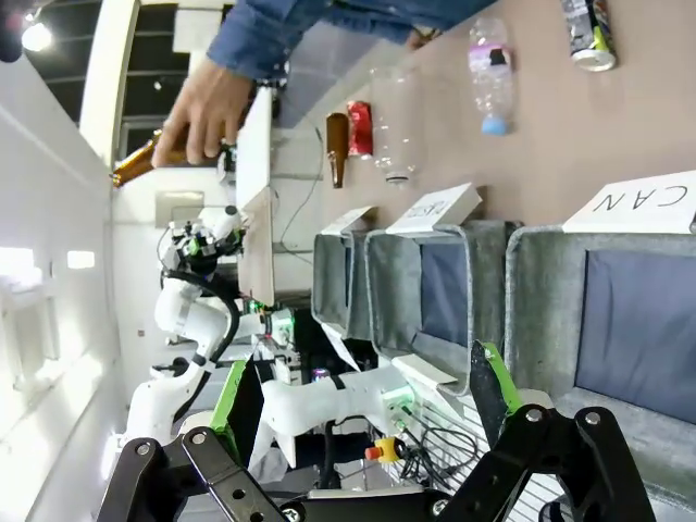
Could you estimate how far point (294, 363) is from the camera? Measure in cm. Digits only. 234.3
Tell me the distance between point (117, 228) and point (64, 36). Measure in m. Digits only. 2.831
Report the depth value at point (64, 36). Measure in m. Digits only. 3.422
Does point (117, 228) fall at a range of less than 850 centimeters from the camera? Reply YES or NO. YES.
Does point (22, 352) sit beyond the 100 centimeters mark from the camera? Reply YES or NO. YES.
